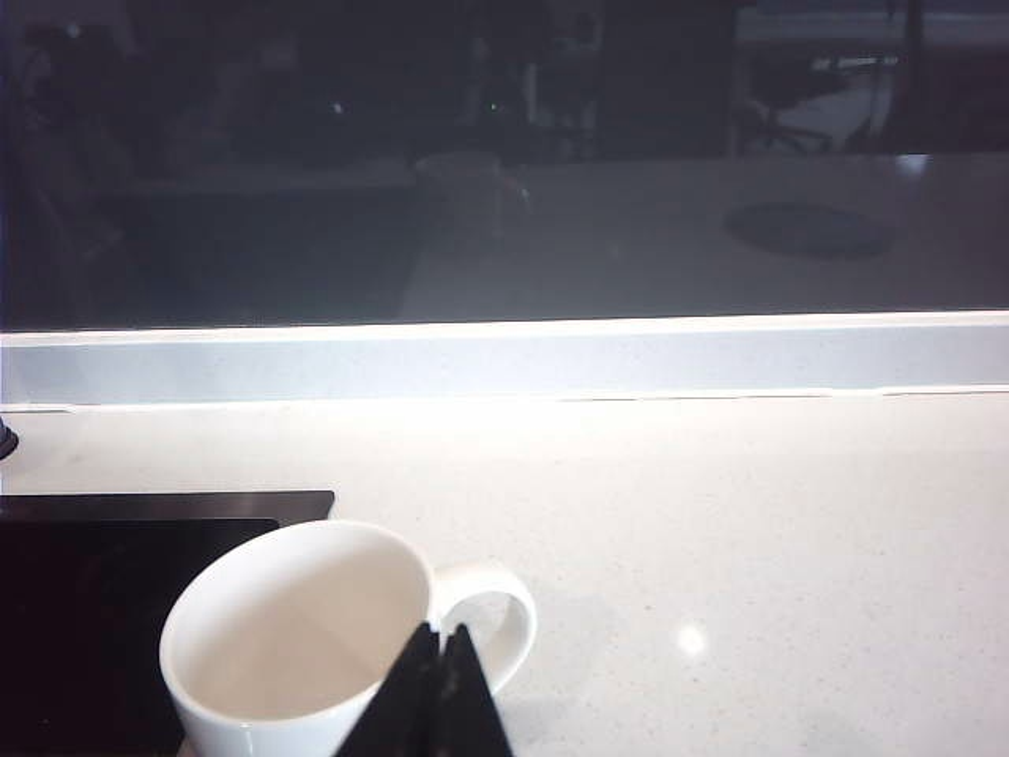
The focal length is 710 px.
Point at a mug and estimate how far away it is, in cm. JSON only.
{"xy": [281, 639], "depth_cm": 26.4}
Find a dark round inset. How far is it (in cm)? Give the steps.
Location: (804, 229)
Endpoints: (725, 221), (893, 240)
Size in pixels = sqrt((893 - 725)^2 + (240 - 221)^2) = 169 px
True size ≈ 11.5 cm
Depth = focal length * true size / size in pixels = 710 * 11.5 / 169 = 48.3 cm
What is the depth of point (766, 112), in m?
0.451
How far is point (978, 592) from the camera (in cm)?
34.6
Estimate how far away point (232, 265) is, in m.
0.500
